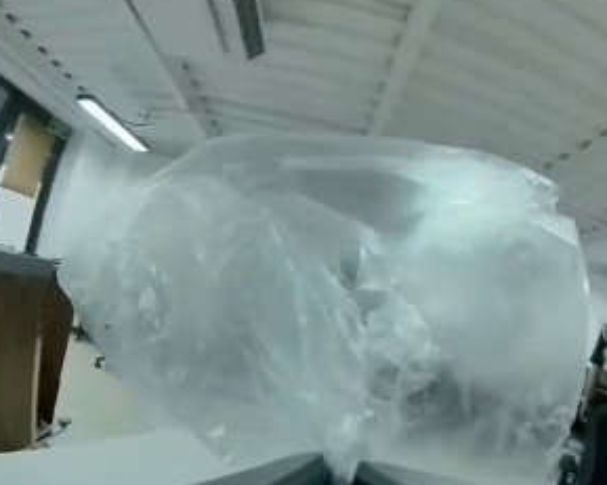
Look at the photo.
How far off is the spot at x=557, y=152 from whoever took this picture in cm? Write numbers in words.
two hundred seventeen centimetres
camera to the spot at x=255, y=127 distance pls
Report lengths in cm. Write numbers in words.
three hundred forty-six centimetres
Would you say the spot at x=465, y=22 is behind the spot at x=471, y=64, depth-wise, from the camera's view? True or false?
false
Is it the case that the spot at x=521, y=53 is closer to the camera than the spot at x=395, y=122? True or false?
true
